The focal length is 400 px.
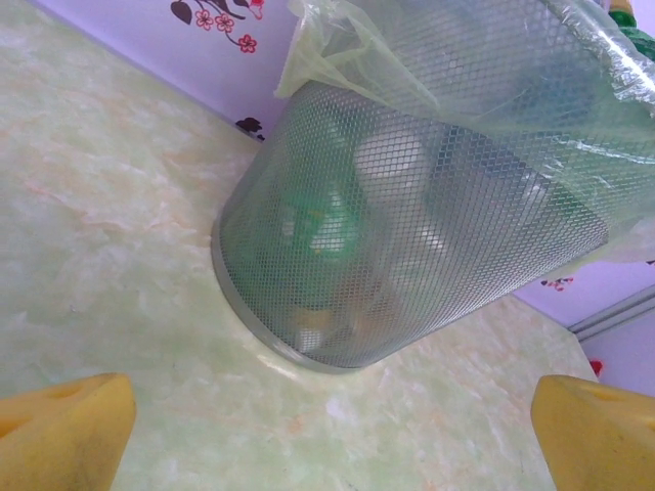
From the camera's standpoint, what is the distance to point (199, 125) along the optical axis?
44.2cm

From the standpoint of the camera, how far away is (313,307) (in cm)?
30.3

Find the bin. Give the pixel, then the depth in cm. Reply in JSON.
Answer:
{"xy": [430, 205], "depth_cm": 22.9}

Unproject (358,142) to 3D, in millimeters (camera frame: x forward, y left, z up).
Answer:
(238, -18, 61)

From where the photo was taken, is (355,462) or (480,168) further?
(355,462)

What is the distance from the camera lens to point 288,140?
0.920 feet

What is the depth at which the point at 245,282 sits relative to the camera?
327mm

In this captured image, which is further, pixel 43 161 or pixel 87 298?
pixel 43 161

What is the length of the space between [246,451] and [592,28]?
11.48 inches

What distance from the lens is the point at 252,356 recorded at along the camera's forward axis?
31.1 centimetres

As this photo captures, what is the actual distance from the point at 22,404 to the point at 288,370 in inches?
10.33

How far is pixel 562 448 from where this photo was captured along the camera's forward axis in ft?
0.271

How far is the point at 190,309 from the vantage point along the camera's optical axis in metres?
0.301

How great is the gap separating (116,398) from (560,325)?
87.8 cm

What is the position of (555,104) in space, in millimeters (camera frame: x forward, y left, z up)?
(168, -96, 59)

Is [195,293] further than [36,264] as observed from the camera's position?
Yes

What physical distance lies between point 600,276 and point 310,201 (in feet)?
2.333

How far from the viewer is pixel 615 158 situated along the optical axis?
17.6cm
